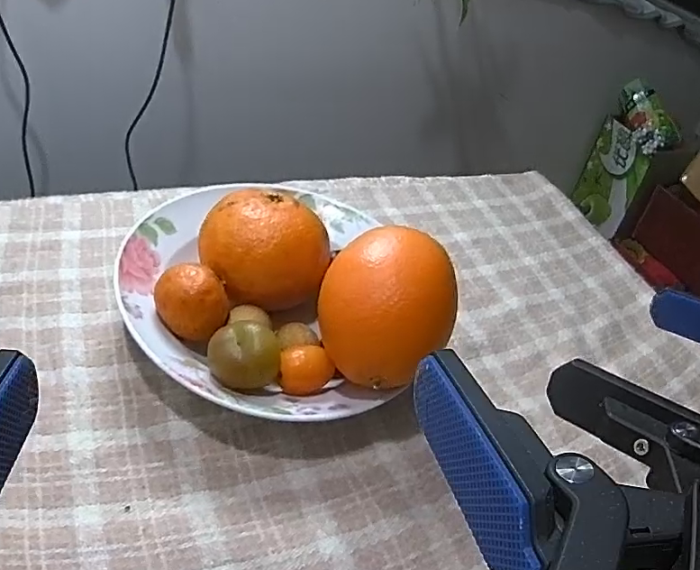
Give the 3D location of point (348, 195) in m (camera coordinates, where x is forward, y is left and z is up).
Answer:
(0.445, 0.001, 0.072)

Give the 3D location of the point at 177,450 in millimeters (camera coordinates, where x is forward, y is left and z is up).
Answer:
(243, 77, -79)

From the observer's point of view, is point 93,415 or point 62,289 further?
point 62,289

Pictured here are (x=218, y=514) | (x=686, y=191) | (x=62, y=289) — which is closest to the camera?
(x=218, y=514)

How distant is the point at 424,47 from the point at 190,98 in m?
0.286

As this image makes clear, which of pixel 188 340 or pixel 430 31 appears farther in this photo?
pixel 430 31

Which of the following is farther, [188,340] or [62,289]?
[62,289]

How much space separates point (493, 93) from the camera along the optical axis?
2.344 feet

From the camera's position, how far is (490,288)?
1.315ft

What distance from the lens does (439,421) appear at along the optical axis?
0.112 meters

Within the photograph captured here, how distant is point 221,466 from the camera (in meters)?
0.244

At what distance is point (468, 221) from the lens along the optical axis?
0.463 metres

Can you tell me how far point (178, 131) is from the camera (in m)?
0.553

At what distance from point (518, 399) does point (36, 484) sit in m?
0.262

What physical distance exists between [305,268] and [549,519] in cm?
22.8

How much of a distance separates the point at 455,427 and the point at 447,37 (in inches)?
24.20

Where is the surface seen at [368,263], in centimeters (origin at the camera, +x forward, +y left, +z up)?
(24.7, -0.8, 0.9)

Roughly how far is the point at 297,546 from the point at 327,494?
0.032 metres

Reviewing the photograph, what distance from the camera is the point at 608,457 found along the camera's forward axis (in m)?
0.297

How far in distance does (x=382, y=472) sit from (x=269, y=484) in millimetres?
56

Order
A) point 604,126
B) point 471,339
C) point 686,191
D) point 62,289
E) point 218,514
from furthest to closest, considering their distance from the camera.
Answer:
point 604,126 > point 686,191 > point 471,339 > point 62,289 > point 218,514

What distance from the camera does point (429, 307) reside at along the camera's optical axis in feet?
0.804

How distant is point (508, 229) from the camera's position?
46.9 centimetres
